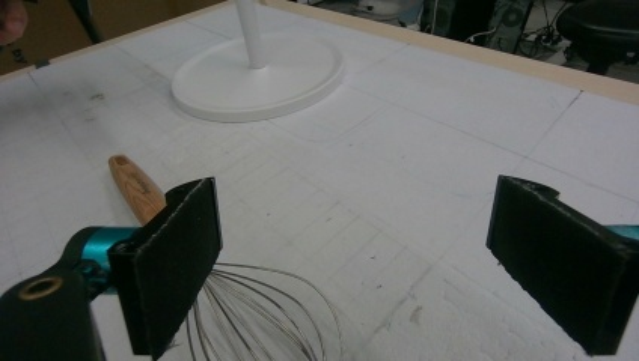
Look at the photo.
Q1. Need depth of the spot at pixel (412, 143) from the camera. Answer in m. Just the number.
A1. 0.278

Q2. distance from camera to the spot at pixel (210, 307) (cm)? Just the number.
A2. 18.9

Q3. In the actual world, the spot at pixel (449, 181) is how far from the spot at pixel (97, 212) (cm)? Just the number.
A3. 27.2

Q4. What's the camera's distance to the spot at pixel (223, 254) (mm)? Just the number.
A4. 214

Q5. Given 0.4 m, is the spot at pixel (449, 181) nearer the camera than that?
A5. yep

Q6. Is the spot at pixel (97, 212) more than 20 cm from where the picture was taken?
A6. yep

